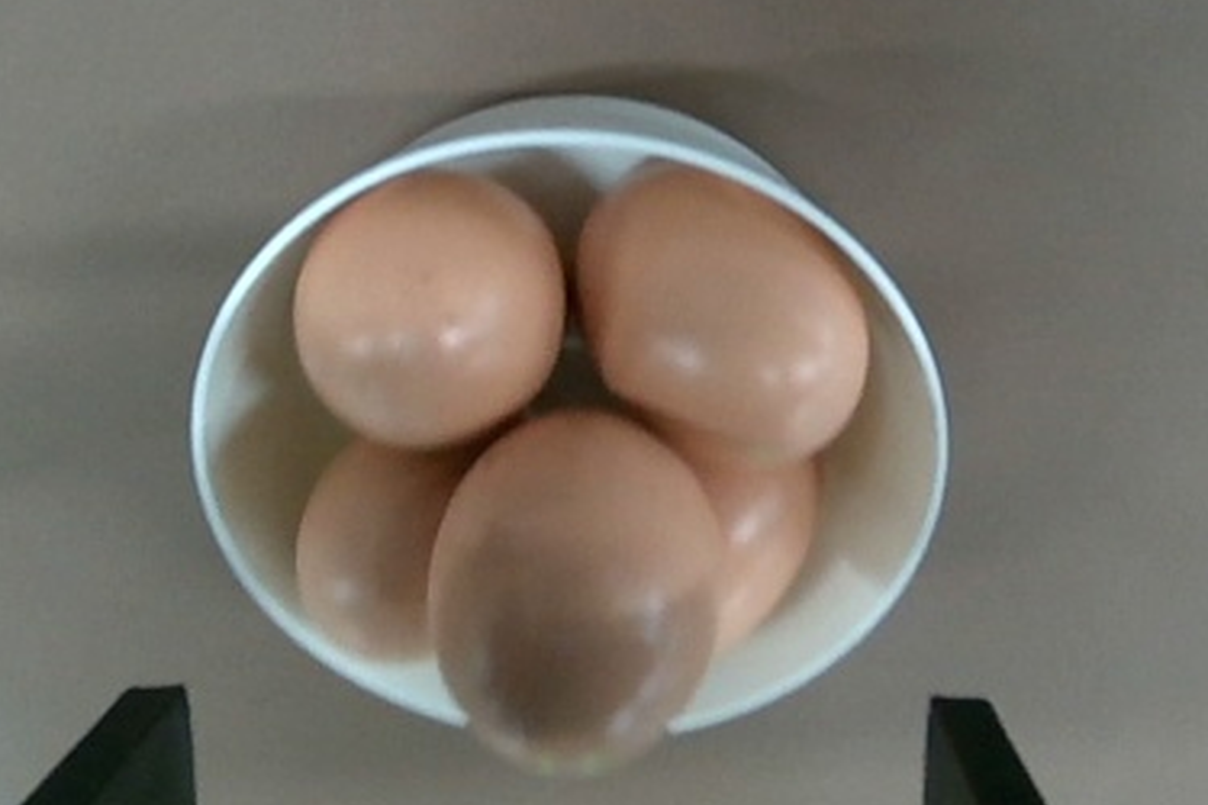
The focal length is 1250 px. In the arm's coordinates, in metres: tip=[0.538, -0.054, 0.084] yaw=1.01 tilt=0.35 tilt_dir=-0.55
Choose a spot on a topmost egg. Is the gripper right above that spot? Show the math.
Topmost egg: pixel (568, 584)
Going straight down, the gripper lands at: (574, 637)
Error right in the image ~ -0.001 m
Error up in the image ~ 0.005 m
Image right, in the arm's axes = (cos(yaw), sin(yaw)) = (cos(1.01), sin(1.01)) = (0.532, 0.847)
Image up, in the arm's axes = (-sin(yaw), cos(yaw)) = (-0.847, 0.532)
Move = error right * image right + error up * image up = -0.001 * (0.532, 0.847) + 0.005 * (-0.847, 0.532) = (-0.005, 0.002) m
Goal = tip + move = (0.538, -0.054) + (-0.005, 0.002) = (0.533, -0.052) m
Distance to move = sqrt((-0.005)**2 + 0.002**2) = 0.005 m
Lined up (within 0.02 m)? 0.005 < 0.02, so yes
